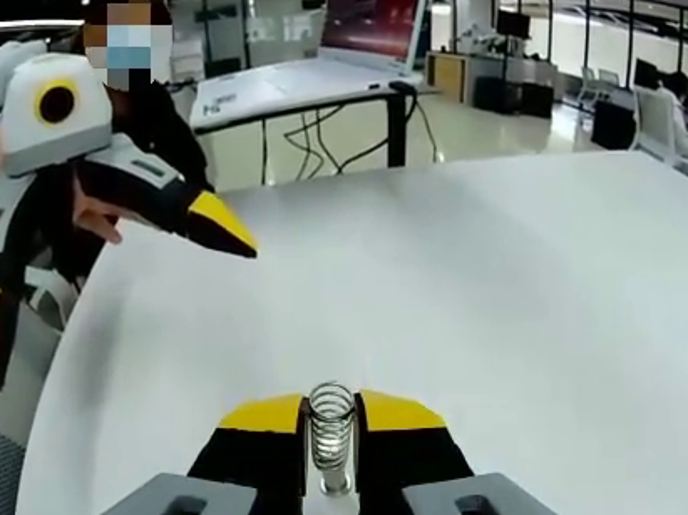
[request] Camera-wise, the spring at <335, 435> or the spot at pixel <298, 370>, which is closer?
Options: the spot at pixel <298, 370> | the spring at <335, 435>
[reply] the spring at <335, 435>
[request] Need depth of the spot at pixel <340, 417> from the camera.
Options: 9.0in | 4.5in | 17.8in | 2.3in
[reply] 4.5in
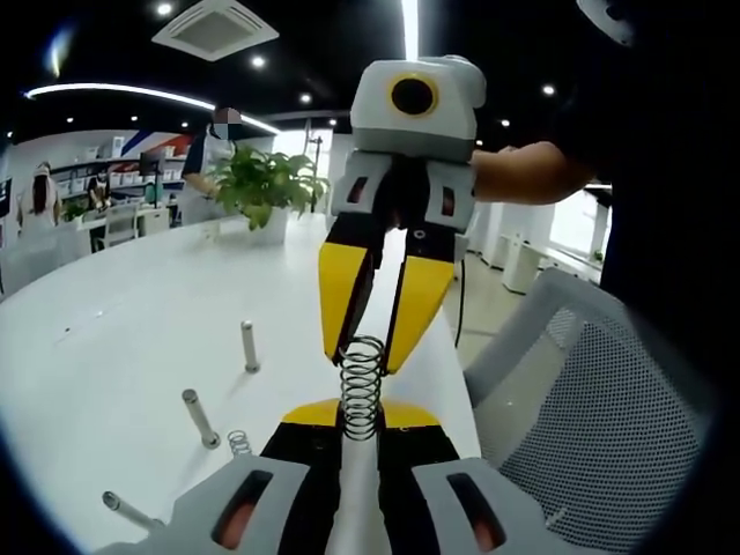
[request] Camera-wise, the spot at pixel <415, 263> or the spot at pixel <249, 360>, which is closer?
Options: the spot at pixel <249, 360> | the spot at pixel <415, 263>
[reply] the spot at pixel <415, 263>
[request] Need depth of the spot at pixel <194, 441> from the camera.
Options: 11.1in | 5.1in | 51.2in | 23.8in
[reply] 5.1in
